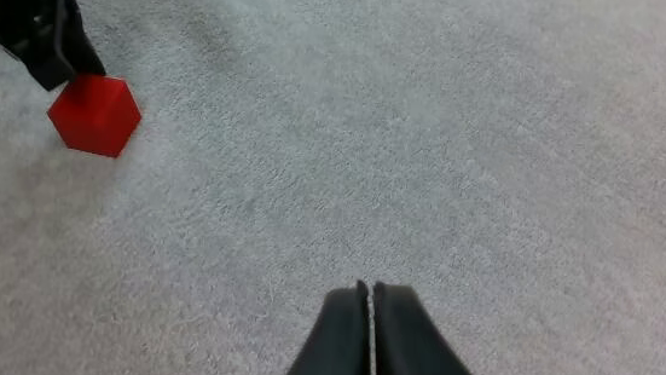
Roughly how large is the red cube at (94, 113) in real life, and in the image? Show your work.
Real size ≈ 5.7 cm
Edges: (74, 148), (116, 78)
Size in the image = sqrt((116 - 74)^2 + (148 - 78)^2) = 82 px
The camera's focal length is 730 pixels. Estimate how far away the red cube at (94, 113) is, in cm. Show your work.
Depth = focal length * real size / size in the image = 730 * 5.7 / 82 = 50.7 cm
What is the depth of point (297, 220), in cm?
46.9
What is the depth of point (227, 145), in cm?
51.2
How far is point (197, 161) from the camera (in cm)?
50.6
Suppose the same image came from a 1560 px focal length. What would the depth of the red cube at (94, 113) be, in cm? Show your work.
Depth = focal length * real size / size in the image = 1560 * 5.7 / 82 = 108.4 cm
